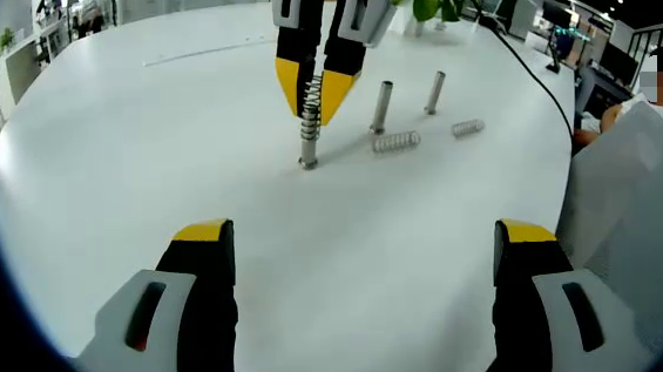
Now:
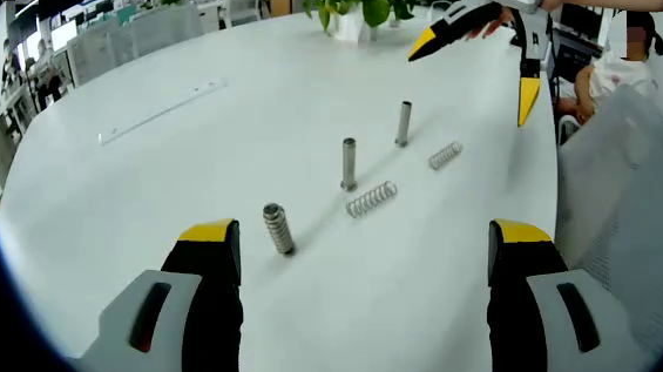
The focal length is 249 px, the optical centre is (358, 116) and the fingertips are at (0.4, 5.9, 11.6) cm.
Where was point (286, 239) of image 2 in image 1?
[312, 149]
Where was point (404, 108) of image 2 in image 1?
[438, 78]
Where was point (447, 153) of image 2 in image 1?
[470, 127]
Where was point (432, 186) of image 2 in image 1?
[452, 149]
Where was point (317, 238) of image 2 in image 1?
[339, 161]
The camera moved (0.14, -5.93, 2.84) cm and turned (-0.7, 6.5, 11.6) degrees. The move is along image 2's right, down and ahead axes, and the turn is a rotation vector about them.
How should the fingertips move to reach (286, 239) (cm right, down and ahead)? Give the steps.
Match in image 1: (312, 149)
Lens distortion: too large to triangulate
Depth by eye ≈ 16.5 cm
Right of the camera ≈ -5.4 cm
Down from the camera ≈ 9.3 cm
Offset = (right, down, depth) - fingertips = (-5.4, 9.3, 16.5) - (0.4, 5.9, 11.6) = (-5.8, 3.4, 4.9) cm
Would the fingertips close on that exact spot? no
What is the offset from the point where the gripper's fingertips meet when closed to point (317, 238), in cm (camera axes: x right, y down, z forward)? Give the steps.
Match in image 1: (339, 161)
Lens distortion: too large to triangulate
Depth by eye ≈ 19.0 cm
Right of the camera ≈ -3.5 cm
Down from the camera ≈ 10.3 cm
Offset = (right, down, depth) - fingertips = (-3.5, 10.3, 19.0) - (0.4, 5.9, 11.6) = (-3.9, 4.4, 7.4) cm
Would the fingertips close on that exact spot? no
